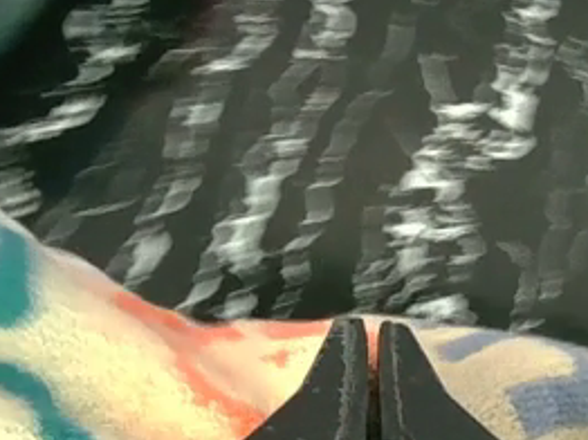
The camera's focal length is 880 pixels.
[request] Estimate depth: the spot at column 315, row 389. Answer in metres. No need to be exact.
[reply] 0.11
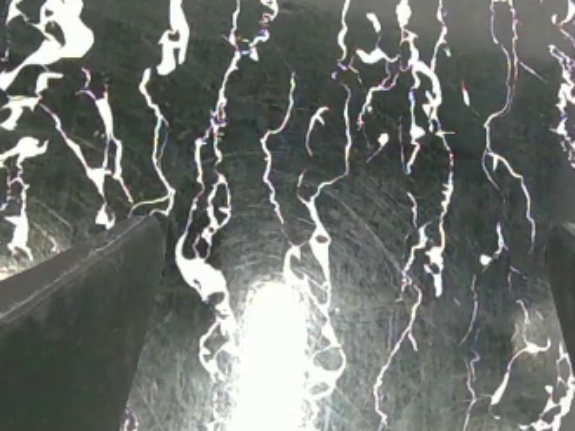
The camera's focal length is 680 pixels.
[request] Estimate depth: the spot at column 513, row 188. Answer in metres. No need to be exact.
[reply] 0.39
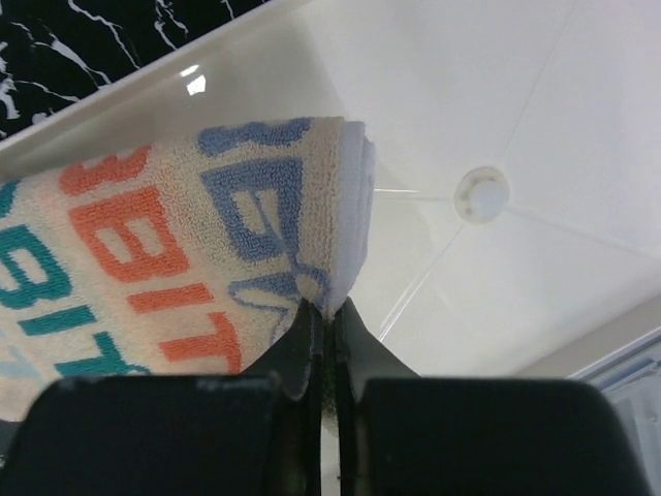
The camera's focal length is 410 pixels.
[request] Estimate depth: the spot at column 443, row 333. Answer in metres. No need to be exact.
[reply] 0.28
